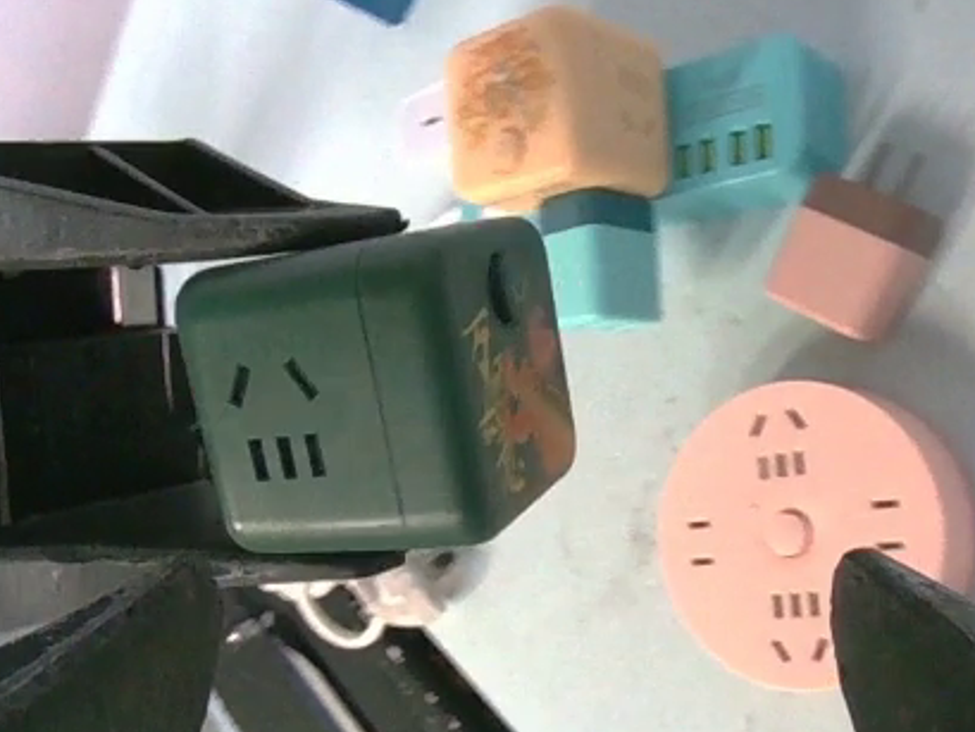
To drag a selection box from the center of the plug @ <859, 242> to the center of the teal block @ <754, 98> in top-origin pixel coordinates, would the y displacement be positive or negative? negative
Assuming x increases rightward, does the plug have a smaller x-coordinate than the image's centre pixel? no
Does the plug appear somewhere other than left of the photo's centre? yes
